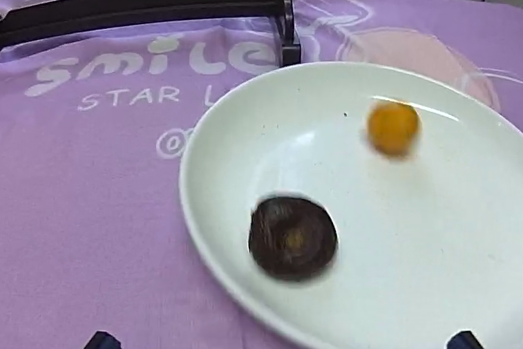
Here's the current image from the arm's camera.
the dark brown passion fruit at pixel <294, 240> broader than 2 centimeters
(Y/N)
Y
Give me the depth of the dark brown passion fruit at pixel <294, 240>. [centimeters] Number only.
21.6
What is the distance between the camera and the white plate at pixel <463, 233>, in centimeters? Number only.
25.4
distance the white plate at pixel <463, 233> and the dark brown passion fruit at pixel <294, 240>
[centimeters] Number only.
11.6
